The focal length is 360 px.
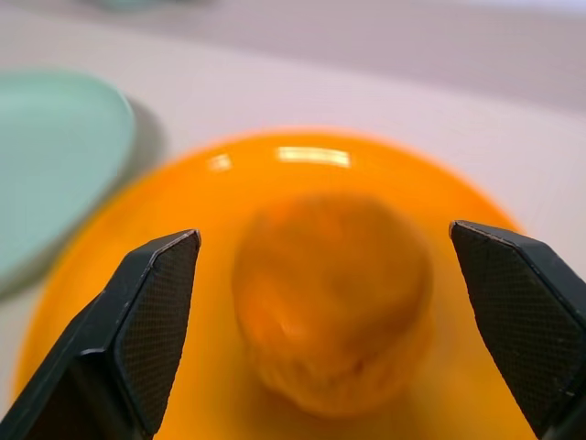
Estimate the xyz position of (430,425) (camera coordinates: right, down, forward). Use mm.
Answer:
(43, 62, 107)

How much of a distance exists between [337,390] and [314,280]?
0.03m

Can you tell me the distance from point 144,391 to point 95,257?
0.367 feet

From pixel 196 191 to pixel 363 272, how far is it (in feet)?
0.36

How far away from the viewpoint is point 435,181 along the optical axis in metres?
0.18

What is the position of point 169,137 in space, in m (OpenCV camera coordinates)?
(-0.078, -0.053, 0.237)

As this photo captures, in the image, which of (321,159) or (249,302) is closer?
(249,302)

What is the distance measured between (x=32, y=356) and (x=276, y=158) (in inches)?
5.64

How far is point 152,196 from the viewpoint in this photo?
0.18m

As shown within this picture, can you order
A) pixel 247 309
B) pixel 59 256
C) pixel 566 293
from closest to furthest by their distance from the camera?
pixel 566 293
pixel 247 309
pixel 59 256

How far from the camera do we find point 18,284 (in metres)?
0.16

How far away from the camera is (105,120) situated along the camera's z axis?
231mm

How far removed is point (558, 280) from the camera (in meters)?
0.07

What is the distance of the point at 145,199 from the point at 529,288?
165mm

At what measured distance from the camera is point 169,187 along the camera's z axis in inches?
7.44

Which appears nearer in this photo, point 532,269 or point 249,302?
point 532,269

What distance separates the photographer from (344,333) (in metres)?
0.11

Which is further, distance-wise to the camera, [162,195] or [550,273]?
[162,195]

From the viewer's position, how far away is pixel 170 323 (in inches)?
3.09

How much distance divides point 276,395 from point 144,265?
7.3 cm

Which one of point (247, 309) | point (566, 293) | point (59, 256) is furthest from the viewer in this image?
point (59, 256)

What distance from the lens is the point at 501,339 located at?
7.9cm

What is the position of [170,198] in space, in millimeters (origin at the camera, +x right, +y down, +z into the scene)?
(-61, -11, 186)
